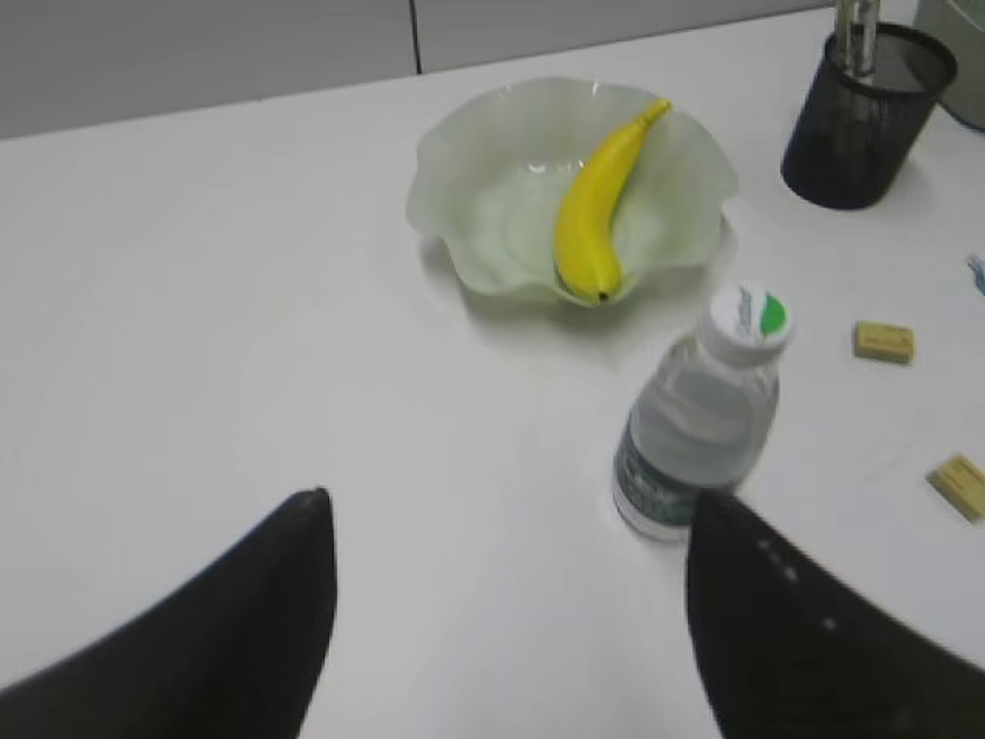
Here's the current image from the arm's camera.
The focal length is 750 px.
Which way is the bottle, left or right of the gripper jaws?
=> Right.
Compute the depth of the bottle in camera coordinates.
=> 12.1in.
